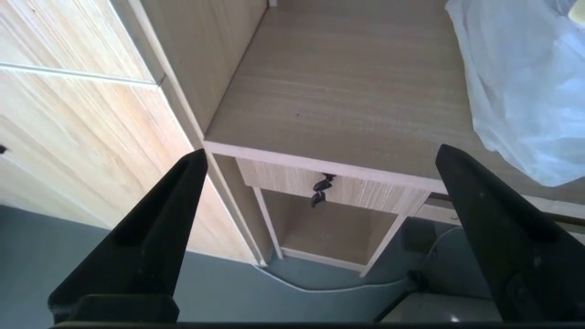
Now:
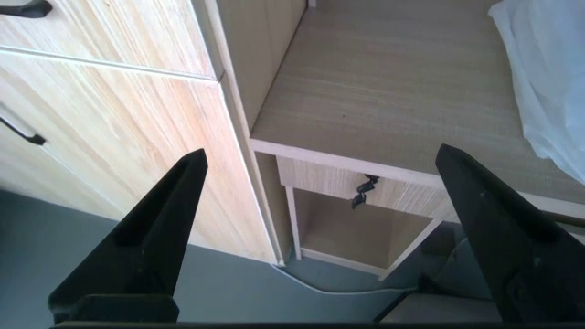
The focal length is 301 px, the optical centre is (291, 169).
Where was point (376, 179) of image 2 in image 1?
[331, 177]
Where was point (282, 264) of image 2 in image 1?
[264, 264]
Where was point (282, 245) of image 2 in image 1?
[262, 245]
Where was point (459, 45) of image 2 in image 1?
[416, 41]
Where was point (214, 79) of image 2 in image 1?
[153, 83]
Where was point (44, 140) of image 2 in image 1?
[5, 148]
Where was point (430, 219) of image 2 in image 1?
[396, 215]
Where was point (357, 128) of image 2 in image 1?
[311, 127]
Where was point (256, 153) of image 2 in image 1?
[214, 155]
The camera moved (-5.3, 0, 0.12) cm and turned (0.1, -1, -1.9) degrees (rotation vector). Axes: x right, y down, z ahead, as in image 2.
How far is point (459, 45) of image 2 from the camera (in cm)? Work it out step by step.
Same point in image 1: (416, 41)
Lens distortion: small
Corrected for the turn = (416, 41) rotated by (-0.1, 1, 1.9) degrees = (426, 45)
Parallax in x = 426 - 459 = -33 px
Pixels from centre = 426 - 291 = 135 px
Depth = (focal length * move right - pixels from centre * move ahead) / parallax = (301 * (-5.3) - 135 * 0.12) / (-33) = (-1595.3 - 16.2) / (-33) = -1611.5 / (-33) = 48.8 cm
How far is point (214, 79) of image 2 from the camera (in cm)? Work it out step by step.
Same point in image 1: (153, 83)
Lens distortion: small
Corrected for the turn = (153, 83) rotated by (-0.1, 1, 1.9) degrees = (162, 80)
Parallax in x = 162 - 214 = -52 px
Pixels from centre = 162 - 291 = -129 px
Depth = (focal length * move right - pixels from centre * move ahead) / parallax = (301 * (-5.3) - (-129) * 0.12) / (-52) = (-1595.3 - (-15.48)) / (-52) = -1579.82 / (-52) = 30.4 cm
